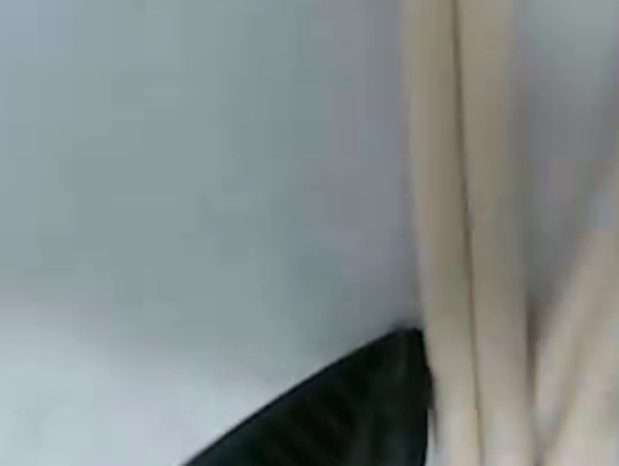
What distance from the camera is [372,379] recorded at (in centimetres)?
12.3

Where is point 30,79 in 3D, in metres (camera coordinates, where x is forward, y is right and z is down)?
(0.130, -0.033, -0.018)

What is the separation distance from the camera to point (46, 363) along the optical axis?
146mm

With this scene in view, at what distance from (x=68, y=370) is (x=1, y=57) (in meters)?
0.043

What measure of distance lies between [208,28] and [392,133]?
0.025 meters

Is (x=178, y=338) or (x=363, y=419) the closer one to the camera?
(x=363, y=419)

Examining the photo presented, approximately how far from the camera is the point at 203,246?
137mm

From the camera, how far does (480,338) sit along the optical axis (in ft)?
0.440

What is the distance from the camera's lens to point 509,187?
0.126 meters

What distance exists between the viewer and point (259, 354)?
14.2cm

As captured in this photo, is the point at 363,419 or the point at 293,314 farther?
the point at 293,314

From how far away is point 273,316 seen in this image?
14.0 centimetres

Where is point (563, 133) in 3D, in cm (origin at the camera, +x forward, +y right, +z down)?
(12.6, 3.2, -1.3)

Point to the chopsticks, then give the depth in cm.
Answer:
(469, 140), 12.5 cm

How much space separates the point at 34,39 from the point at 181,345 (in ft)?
0.143

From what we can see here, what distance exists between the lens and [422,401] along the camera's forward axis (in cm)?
13.5

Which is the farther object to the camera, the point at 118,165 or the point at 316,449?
the point at 118,165

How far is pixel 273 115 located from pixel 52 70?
0.026 m
